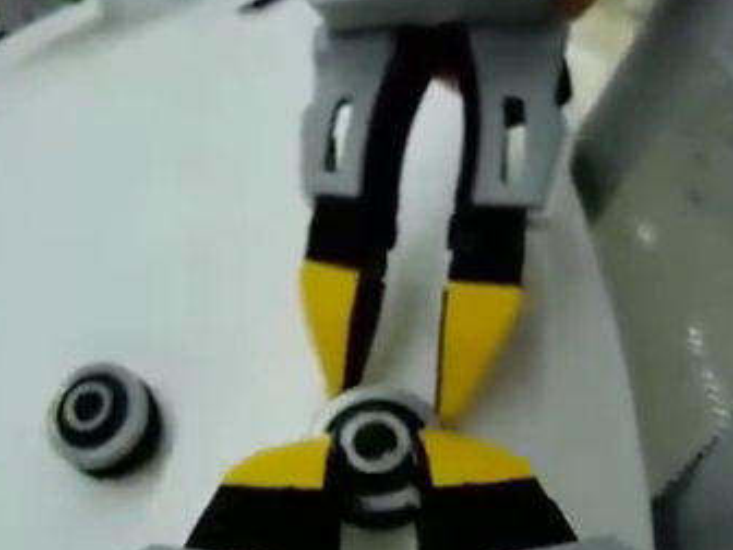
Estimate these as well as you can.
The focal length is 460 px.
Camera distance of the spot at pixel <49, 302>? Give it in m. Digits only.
0.193
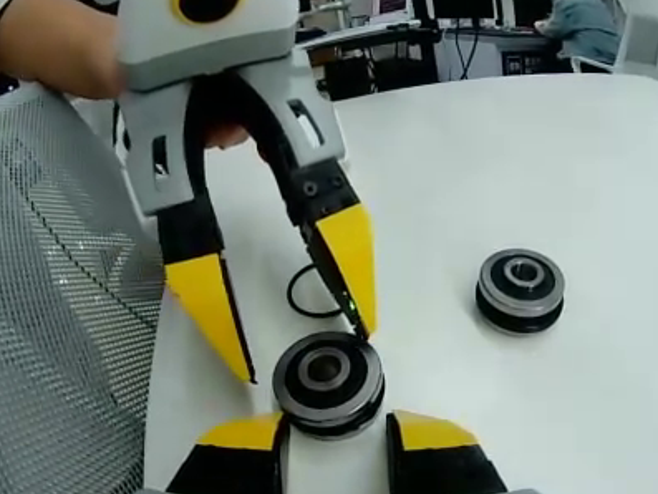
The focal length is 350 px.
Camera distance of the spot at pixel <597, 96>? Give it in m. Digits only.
0.425
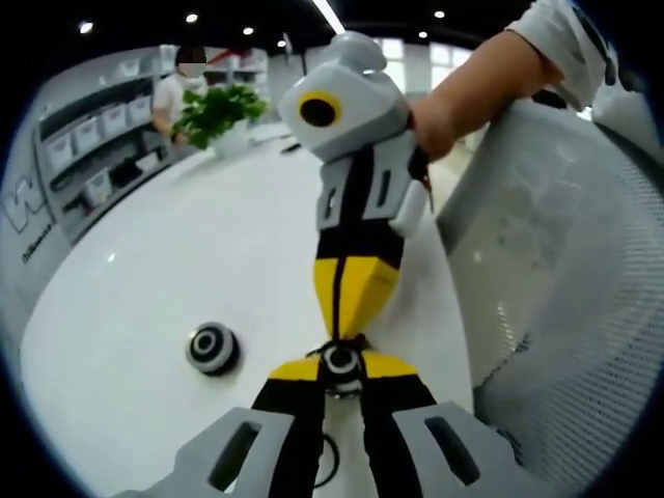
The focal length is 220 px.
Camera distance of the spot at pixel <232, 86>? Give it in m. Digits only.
0.551
